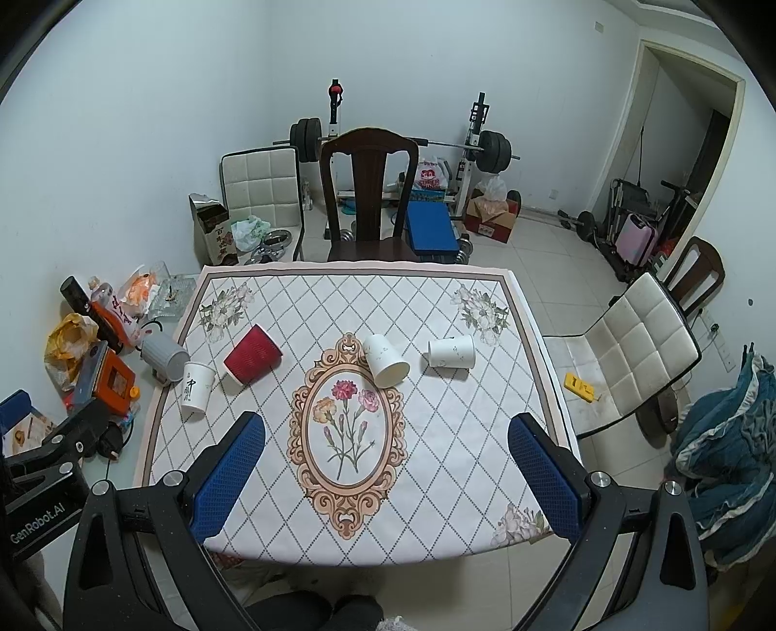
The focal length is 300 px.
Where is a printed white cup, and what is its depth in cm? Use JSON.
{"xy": [389, 367], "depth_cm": 54.3}
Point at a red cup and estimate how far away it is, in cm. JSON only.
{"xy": [254, 356], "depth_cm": 54.1}
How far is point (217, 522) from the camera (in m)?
0.069
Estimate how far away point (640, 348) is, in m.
0.802
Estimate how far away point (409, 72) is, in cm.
159.0
